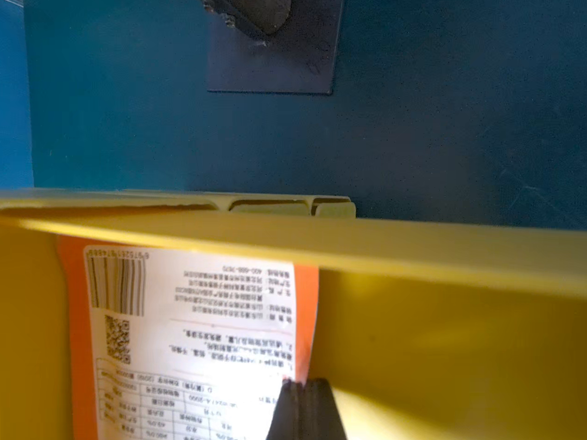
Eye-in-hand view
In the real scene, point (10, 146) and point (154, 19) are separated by 379 mm, point to point.
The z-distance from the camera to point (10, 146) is 536 mm.
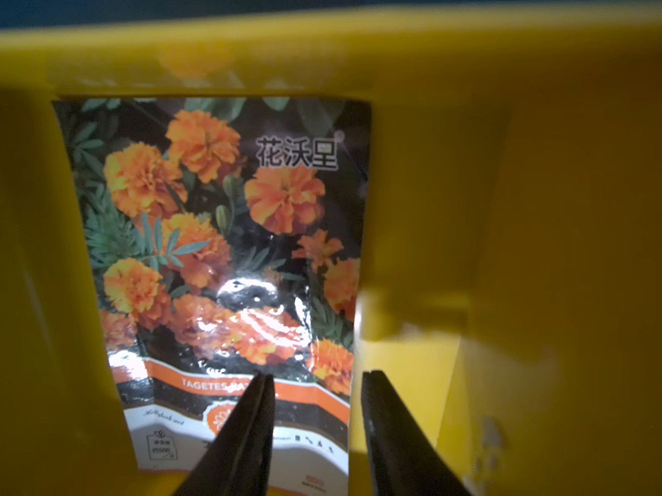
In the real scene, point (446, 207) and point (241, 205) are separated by 71 mm, point to point.
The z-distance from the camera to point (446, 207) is 96 mm.
